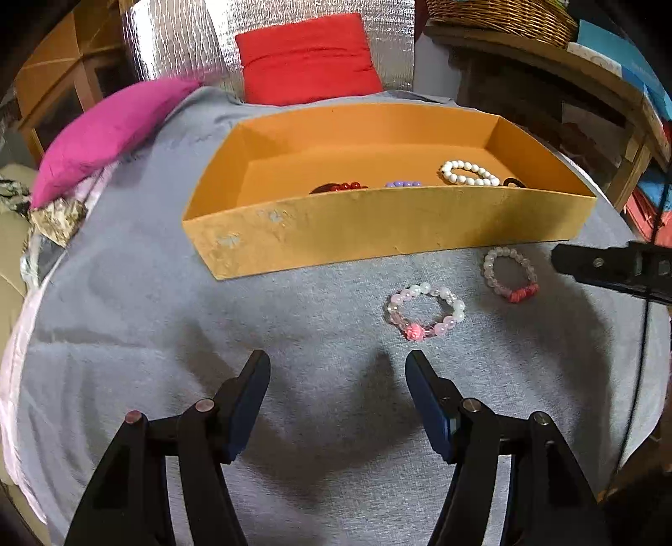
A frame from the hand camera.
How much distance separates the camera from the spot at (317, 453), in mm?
approximately 118 millimetres
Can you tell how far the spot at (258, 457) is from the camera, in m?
approximately 0.118 metres
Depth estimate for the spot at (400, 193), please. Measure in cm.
approximately 14.1 centimetres
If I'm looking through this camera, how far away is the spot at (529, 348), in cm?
approximately 13.5 centimetres
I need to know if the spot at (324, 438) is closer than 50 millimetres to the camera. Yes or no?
no
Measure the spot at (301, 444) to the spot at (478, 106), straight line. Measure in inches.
approximately 46.2 inches
